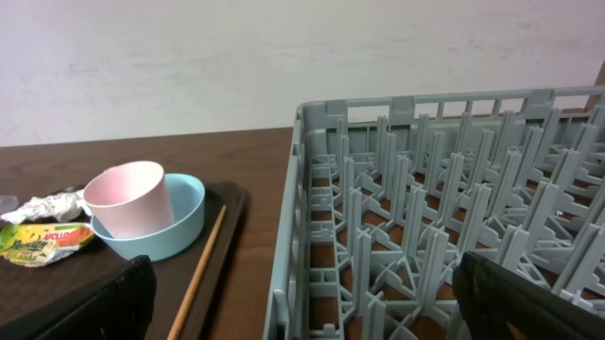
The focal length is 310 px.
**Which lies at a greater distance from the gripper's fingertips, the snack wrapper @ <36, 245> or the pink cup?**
The snack wrapper

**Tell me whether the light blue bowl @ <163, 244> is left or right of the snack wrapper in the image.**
Right

